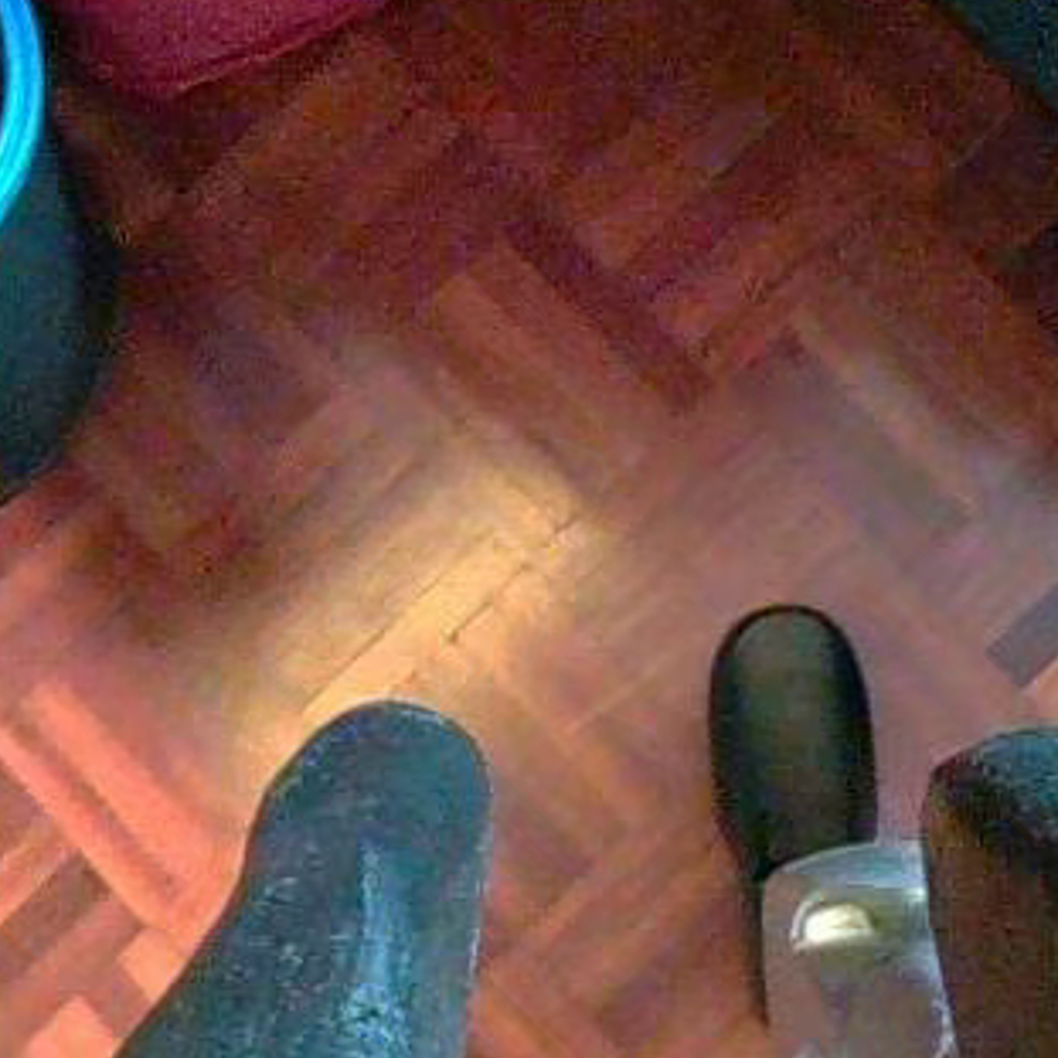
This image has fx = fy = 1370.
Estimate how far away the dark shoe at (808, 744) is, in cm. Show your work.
Actual span ~ 7.4 cm
Edges: (711, 758), (873, 735)
Span in the image = sqrt((873 - 711)**2 + (758 - 735)**2) = 164 px
Distance = focal length * actual span / span in the image = 1370 * 7.4 / 164 = 61.8 cm
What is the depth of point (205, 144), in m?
0.669
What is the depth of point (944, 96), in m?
0.645
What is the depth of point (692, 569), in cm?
65.2
